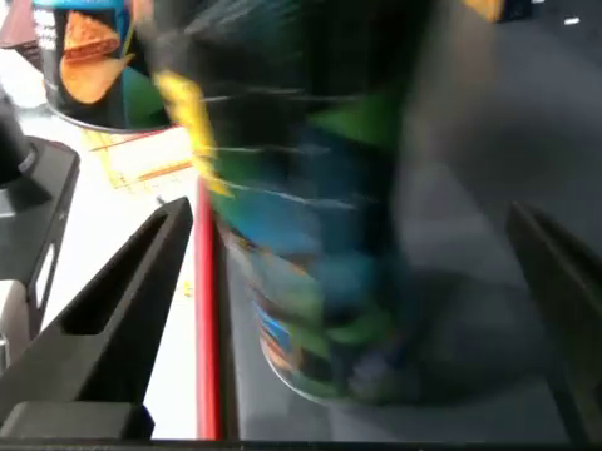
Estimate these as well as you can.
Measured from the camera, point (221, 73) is 8.4 centimeters away.
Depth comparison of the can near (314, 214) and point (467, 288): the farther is point (467, 288).
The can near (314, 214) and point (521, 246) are 6.1 centimeters apart.
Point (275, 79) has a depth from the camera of 8.1 centimeters.
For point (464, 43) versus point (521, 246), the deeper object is point (464, 43).
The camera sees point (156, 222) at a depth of 10.9 centimeters.
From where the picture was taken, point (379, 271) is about 11.5 centimeters away.
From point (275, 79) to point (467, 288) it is 14.9 centimeters.
